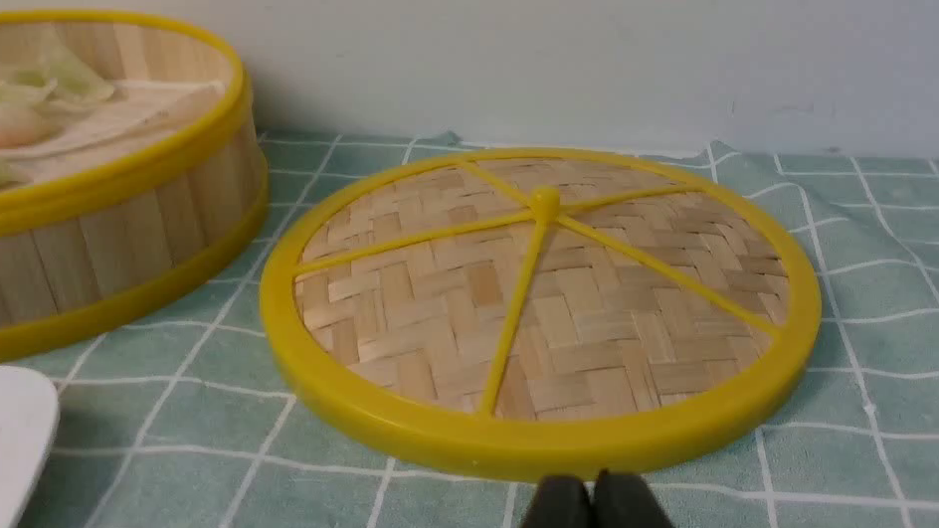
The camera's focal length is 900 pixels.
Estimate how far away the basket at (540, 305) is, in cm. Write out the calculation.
Physical span ≈ 22.2 cm
Edge pixels: (262, 315), (820, 315)
Span in pixels = 820 − 262 = 558 px
Distance from the camera = focal length × physical span ÷ span in pixels = 900 × 22.2 ÷ 558 = 35.8 cm
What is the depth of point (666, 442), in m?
0.304
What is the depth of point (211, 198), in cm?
40.4
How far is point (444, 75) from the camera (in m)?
0.536
